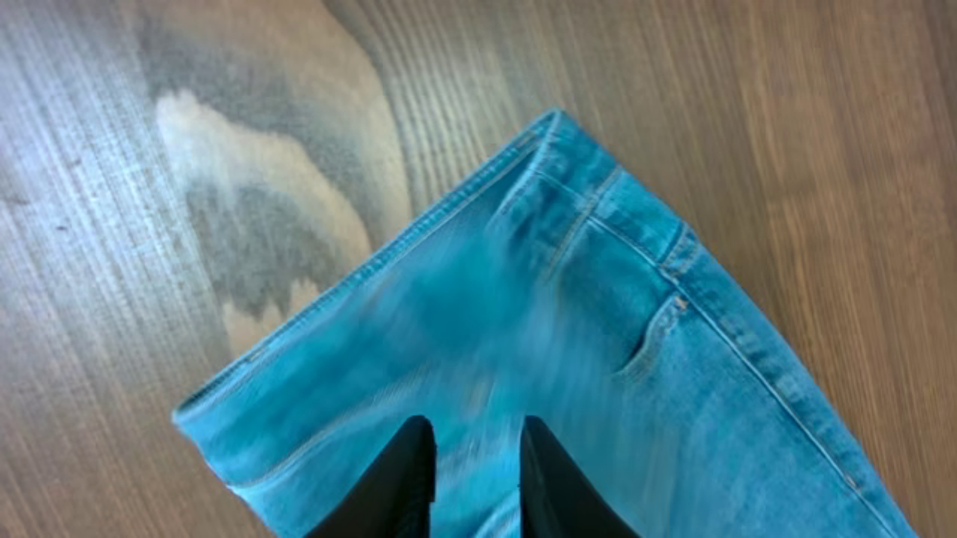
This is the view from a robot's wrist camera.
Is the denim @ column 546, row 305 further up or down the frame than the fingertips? The denim @ column 546, row 305 is further up in the frame.
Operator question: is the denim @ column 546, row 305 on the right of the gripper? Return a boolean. True
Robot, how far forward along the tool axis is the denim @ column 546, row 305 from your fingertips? Around 14 cm forward.
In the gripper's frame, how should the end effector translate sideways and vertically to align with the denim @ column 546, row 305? You'd move 3 cm right and 5 cm down.
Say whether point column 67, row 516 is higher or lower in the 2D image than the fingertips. In the 2D image, point column 67, row 516 appears lower than the fingertips.
